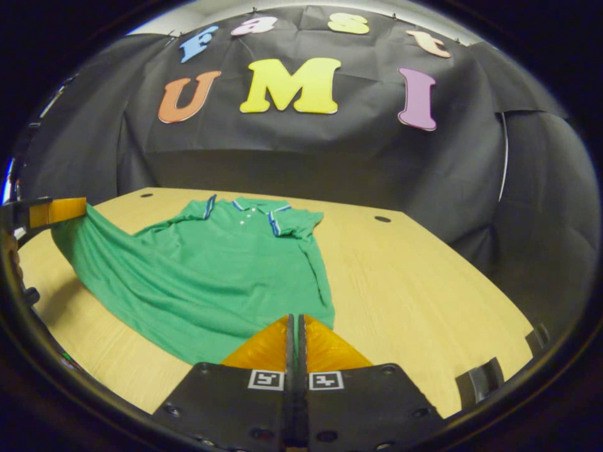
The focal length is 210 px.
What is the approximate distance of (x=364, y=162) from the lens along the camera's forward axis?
637 mm

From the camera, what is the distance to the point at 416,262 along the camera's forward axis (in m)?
0.35

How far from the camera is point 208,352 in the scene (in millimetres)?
135

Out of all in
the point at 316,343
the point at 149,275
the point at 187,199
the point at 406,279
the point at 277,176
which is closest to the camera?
the point at 316,343

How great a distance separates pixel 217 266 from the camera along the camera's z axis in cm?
28.8

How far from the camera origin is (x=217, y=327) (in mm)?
161

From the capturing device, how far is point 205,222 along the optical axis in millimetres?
426

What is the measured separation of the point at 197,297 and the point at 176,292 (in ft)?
0.10

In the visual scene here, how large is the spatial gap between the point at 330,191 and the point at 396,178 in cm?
25.0

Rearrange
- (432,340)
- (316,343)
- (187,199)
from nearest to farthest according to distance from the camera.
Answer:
(316,343)
(432,340)
(187,199)

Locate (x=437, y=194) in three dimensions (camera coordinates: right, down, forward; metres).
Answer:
(0.509, -0.139, 0.621)

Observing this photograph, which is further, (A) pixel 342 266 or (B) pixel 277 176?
(B) pixel 277 176

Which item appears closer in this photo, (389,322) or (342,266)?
(389,322)

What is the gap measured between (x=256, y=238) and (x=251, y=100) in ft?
1.99

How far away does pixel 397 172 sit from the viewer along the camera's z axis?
0.64 m

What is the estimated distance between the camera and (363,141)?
60.0 centimetres

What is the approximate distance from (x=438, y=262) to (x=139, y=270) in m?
0.54

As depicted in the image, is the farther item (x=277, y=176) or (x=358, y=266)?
(x=277, y=176)

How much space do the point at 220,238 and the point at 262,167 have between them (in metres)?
0.41

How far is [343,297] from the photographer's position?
0.811 ft

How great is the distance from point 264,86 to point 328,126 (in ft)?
1.05

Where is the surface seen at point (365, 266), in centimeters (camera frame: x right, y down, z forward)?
(11.0, 7.8, 32.8)

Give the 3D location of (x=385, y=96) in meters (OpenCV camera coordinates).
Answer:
(0.293, -0.516, 0.515)
